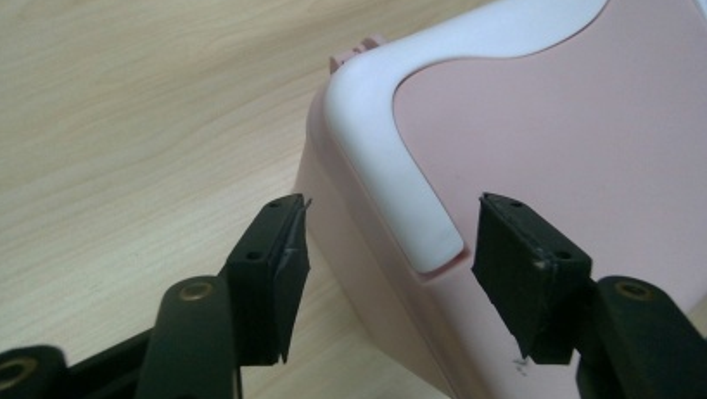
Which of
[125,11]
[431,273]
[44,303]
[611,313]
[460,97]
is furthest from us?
[125,11]

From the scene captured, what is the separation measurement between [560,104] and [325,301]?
0.187 metres

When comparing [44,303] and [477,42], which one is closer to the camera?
[477,42]

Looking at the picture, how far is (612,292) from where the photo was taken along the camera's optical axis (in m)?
0.062

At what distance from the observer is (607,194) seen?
0.141m

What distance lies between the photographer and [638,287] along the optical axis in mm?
64

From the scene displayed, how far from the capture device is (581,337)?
0.069 m

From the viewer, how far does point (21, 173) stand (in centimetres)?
23.3

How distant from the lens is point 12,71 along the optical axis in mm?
244

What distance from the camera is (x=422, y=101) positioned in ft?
0.409

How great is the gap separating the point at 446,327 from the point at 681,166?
13.5cm

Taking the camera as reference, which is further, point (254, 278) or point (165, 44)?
point (165, 44)

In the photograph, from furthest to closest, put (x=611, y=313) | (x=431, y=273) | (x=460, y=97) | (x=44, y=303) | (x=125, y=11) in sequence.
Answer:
(x=125, y=11), (x=44, y=303), (x=460, y=97), (x=431, y=273), (x=611, y=313)

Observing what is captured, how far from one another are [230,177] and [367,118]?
0.528 ft

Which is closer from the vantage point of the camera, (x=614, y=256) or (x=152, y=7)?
(x=614, y=256)

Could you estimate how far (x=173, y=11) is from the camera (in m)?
0.279

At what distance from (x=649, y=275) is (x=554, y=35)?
10.2 centimetres

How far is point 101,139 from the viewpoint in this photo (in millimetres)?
248

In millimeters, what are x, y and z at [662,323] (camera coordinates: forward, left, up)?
(56, -47, -19)

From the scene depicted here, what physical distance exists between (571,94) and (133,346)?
0.167 m

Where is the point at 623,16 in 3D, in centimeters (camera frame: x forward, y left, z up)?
(16.7, -12.2, 8.3)

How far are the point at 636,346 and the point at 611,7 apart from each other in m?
0.174

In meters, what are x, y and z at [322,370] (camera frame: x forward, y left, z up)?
(0.251, 0.021, -0.115)
